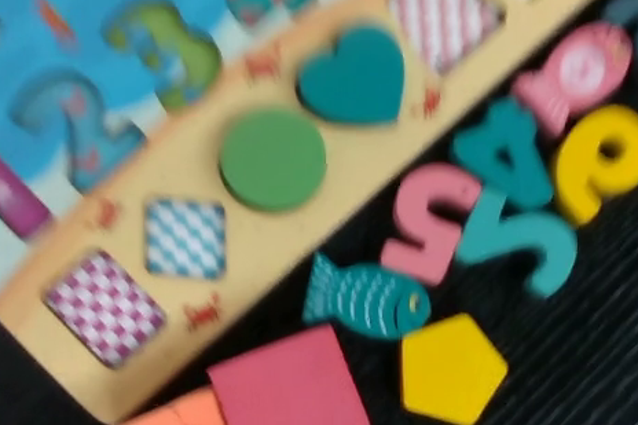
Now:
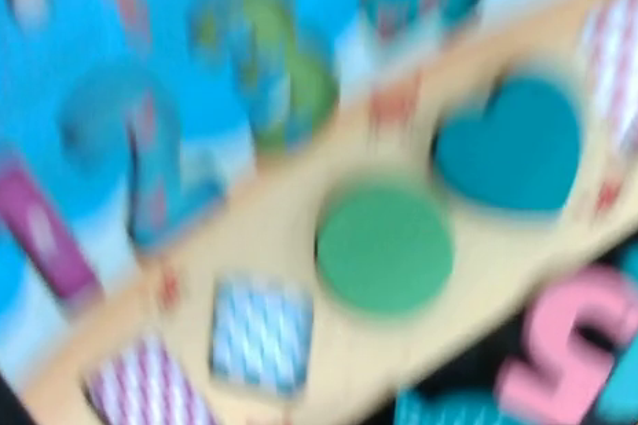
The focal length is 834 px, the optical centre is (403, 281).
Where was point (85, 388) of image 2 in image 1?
[44, 297]
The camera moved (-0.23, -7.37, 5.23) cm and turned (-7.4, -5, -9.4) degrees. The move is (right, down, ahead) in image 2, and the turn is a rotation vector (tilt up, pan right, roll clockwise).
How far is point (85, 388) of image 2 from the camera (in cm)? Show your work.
Same point in image 1: (44, 297)
Lens distortion: small
Corrected for the turn = (44, 297) rotated by (7.4, 5, 9.4) degrees = (135, 139)
Disparity in y = 139 − 388 = -249 px
Pixels from centre = 139 − 281 = -142 px
Depth = (focal length × move down − pixels from centre × move ahead) / disparity = (834 × (-7.37) − (-142) × 5.23) / (-249) = (-6146.58 − (-742.66)) / (-249) = -5403.92 / (-249) = 21.7 cm
